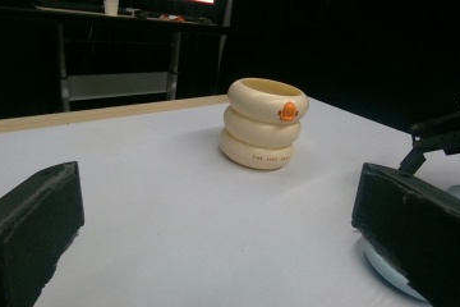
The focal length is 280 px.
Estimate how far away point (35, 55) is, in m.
1.227
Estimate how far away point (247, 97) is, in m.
0.328
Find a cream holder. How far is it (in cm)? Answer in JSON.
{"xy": [268, 106], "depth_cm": 31.9}
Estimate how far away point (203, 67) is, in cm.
226.6
